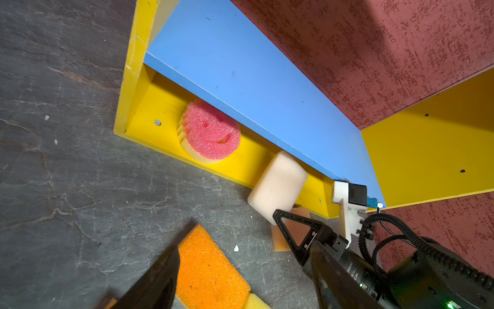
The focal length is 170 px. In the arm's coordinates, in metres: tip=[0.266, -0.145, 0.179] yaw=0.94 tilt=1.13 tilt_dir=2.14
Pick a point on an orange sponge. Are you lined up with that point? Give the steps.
Orange sponge: pixel (211, 285)
Spot straight below the gripper: (155, 260)
Gap right in the picture ~ 0.068 m
Gap up in the picture ~ -0.026 m
Picture right, in the arm's axes = (cos(yaw), sin(yaw)) = (cos(0.94), sin(0.94)) = (0.590, 0.808)
Picture up, in the arm's axes = (-sin(yaw), cos(yaw)) = (-0.808, 0.590)
Move = gap right * picture right + gap up * picture up = 0.068 * (0.590, 0.808) + (-0.026) * (-0.808, 0.590) = (0.061, 0.040) m
Target = tip + move = (0.266, -0.145) + (0.061, 0.040) = (0.327, -0.105) m
Length of the move = sqrt(0.061**2 + 0.040**2) = 0.073 m
Lined up (within 0.02 m)? 0.073 >= 0.02, so no
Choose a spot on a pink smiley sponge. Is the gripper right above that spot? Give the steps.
Pink smiley sponge: pixel (208, 130)
Spot straight below the gripper: (155, 260)
Gap right in the picture ~ 0.025 m
Gap up in the picture ~ 0.164 m
Picture right, in the arm's axes = (cos(yaw), sin(yaw)) = (cos(0.94), sin(0.94)) = (0.590, 0.808)
Picture up, in the arm's axes = (-sin(yaw), cos(yaw)) = (-0.808, 0.590)
Move = gap right * picture right + gap up * picture up = 0.025 * (0.590, 0.808) + 0.164 * (-0.808, 0.590) = (-0.118, 0.117) m
Target = tip + move = (0.266, -0.145) + (-0.118, 0.117) = (0.148, -0.028) m
Length of the move = sqrt((-0.118)**2 + 0.117**2) = 0.166 m
Lined up (within 0.02 m)? 0.166 >= 0.02, so no
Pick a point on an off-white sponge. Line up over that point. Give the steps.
Off-white sponge: pixel (276, 190)
Spot straight below the gripper: (155, 260)
Gap right in the picture ~ 0.159 m
Gap up in the picture ~ 0.099 m
Picture right, in the arm's axes = (cos(yaw), sin(yaw)) = (cos(0.94), sin(0.94)) = (0.590, 0.808)
Picture up, in the arm's axes = (-sin(yaw), cos(yaw)) = (-0.808, 0.590)
Move = gap right * picture right + gap up * picture up = 0.159 * (0.590, 0.808) + 0.099 * (-0.808, 0.590) = (0.014, 0.187) m
Target = tip + move = (0.266, -0.145) + (0.014, 0.187) = (0.280, 0.042) m
Length of the move = sqrt(0.014**2 + 0.187**2) = 0.188 m
Already lined up (within 0.02 m)? 0.188 >= 0.02, so no
